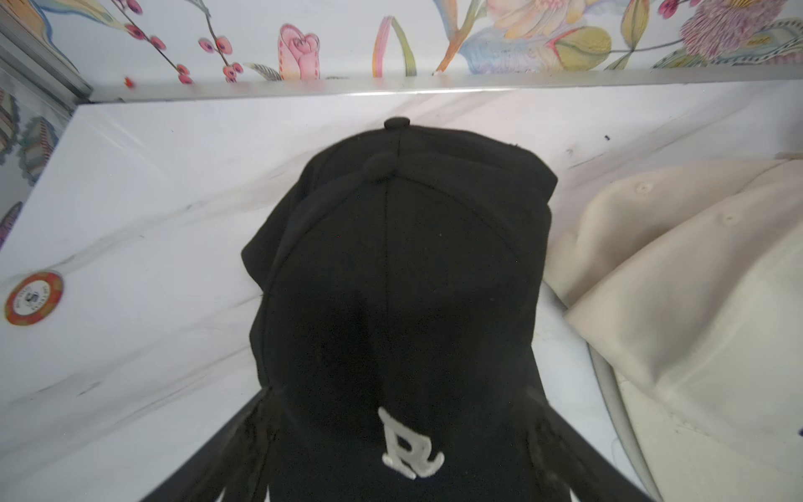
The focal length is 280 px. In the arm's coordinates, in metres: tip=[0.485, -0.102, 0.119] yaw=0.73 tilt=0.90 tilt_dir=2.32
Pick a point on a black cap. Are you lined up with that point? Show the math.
Black cap: pixel (450, 197)
Spot straight below the gripper: (401, 393)
Offset right in the picture ≈ 0.022 m
Offset up in the picture ≈ 0.072 m
Picture right, in the arm's axes = (cos(yaw), sin(yaw)) = (cos(0.73), sin(0.73)) = (0.745, 0.667)
Picture up, in the arm's axes = (-sin(yaw), cos(yaw)) = (-0.667, 0.745)
Move = offset right * picture right + offset up * picture up = 0.022 * (0.745, 0.667) + 0.072 * (-0.667, 0.745) = (-0.032, 0.068) m
New position = tip + move = (0.485, -0.102) + (-0.032, 0.068) = (0.453, -0.034) m
Distance to move = sqrt((-0.032)^2 + 0.068^2) = 0.075 m
Lined up (within 0.02 m)? 0.075 >= 0.02, so no
